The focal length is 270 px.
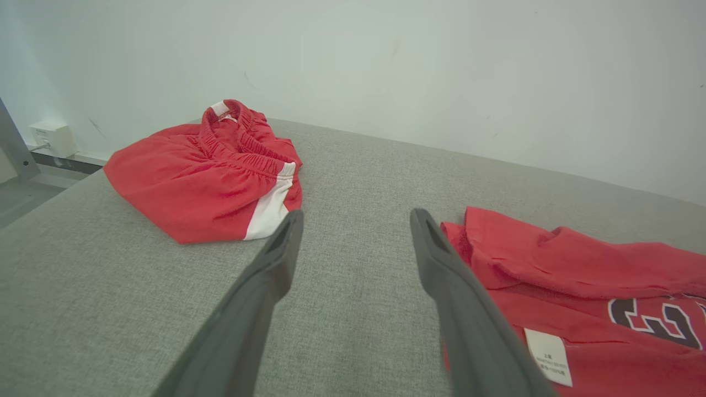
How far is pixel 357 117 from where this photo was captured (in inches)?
24.09

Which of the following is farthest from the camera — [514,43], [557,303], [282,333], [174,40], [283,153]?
[174,40]

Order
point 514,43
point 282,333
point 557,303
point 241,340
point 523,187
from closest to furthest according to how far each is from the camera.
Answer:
point 241,340
point 282,333
point 557,303
point 523,187
point 514,43

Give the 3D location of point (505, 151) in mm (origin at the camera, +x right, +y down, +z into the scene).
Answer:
(352, -138, 616)

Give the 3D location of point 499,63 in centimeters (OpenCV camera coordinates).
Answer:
(28.8, -29.6, 52.0)

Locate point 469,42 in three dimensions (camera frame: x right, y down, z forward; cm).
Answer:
(22.3, -32.8, 50.7)

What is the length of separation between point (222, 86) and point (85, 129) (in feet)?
1.546

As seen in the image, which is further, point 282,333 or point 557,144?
point 557,144

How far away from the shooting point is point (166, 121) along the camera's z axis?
0.669 meters

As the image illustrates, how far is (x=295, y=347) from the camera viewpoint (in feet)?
0.551

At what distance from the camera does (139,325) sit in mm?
165

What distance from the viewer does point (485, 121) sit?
58.5 centimetres

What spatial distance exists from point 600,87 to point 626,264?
503 millimetres

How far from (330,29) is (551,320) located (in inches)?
23.08

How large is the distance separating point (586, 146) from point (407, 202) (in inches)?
22.55

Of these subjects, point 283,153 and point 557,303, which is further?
point 283,153

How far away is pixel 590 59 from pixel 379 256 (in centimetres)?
61.6

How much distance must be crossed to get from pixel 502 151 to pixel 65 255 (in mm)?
730

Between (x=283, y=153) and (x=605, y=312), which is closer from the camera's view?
(x=605, y=312)

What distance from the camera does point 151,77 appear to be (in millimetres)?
610

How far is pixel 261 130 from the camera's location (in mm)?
308

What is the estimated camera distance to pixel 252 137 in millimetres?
300

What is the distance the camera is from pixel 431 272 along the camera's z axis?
0.277 feet
